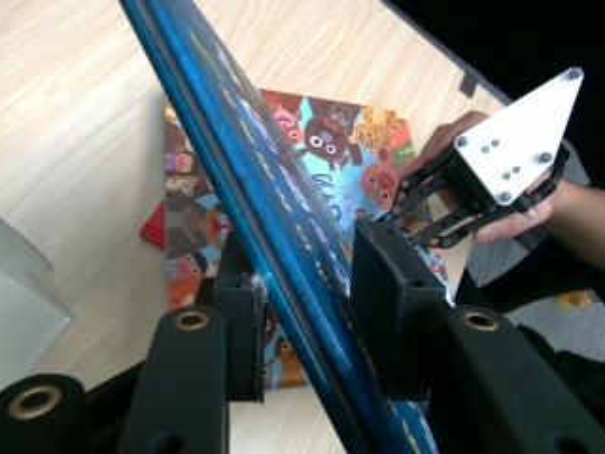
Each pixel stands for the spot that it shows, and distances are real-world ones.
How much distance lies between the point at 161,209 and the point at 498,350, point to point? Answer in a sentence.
The distance from the point at 161,209 to the point at 498,350 is 30.1 cm.
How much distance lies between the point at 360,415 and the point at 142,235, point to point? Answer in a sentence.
The distance from the point at 360,415 to the point at 142,235 is 28.0 cm.
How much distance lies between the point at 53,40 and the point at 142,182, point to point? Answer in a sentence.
The distance from the point at 53,40 to the point at 142,182 is 15.6 cm.
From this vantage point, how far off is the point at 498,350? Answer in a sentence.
In camera coordinates, the point at 498,350 has a depth of 6.4 cm.
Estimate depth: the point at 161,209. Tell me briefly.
The point at 161,209 is at a depth of 32.6 cm.
